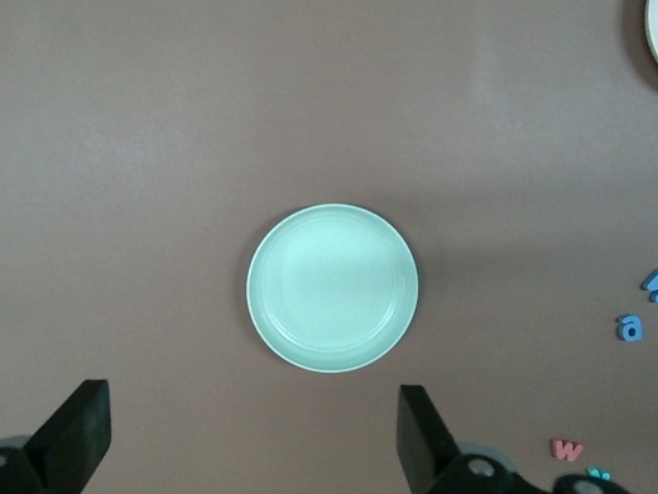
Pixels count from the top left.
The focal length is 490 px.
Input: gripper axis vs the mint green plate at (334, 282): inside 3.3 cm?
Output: nope
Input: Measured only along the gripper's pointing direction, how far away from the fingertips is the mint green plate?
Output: approx. 42.0 cm
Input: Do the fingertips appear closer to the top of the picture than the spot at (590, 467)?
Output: yep
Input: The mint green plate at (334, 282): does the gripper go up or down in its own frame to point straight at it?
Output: down
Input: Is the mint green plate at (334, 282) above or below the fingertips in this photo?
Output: above
